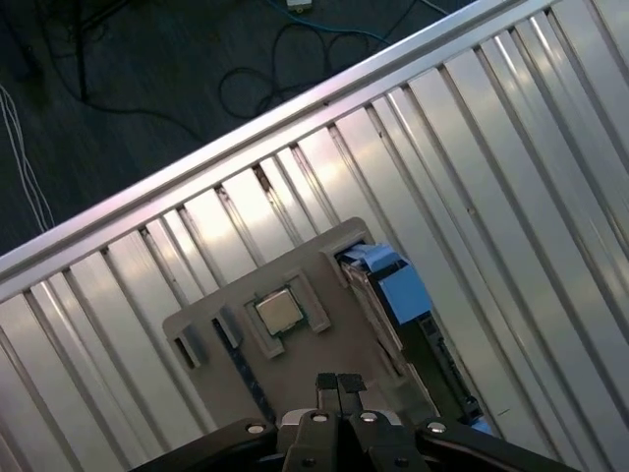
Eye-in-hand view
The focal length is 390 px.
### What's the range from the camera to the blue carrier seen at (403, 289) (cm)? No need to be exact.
The depth is 21 cm.

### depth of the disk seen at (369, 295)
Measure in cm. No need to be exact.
23 cm, roughly.

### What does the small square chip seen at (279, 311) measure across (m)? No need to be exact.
Somewhere near 0.03 m.

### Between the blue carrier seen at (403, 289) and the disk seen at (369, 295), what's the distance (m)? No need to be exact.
Just about 0.03 m.

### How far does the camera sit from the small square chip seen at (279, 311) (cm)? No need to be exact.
Estimated at 34 cm.

